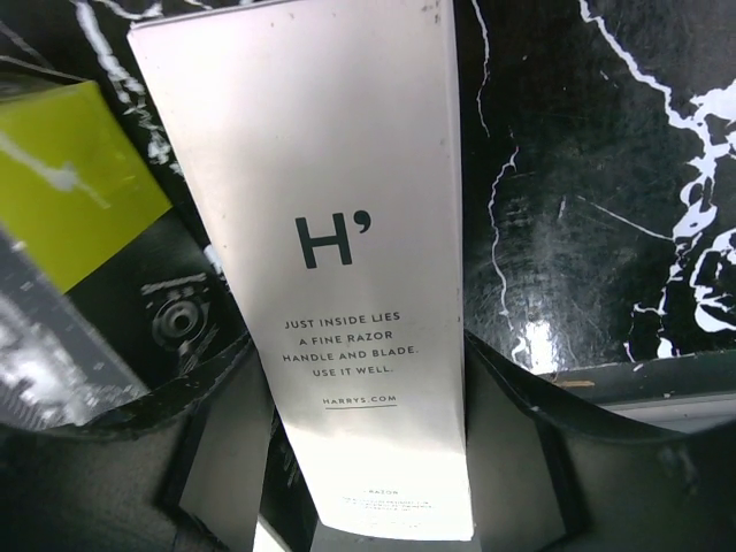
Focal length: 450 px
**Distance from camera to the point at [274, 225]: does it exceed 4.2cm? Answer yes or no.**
Yes.

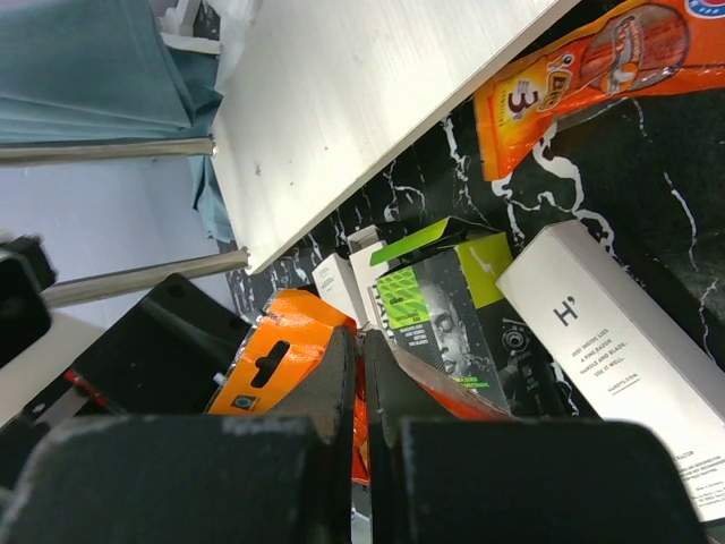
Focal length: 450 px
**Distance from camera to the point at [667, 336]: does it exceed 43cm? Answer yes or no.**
No.

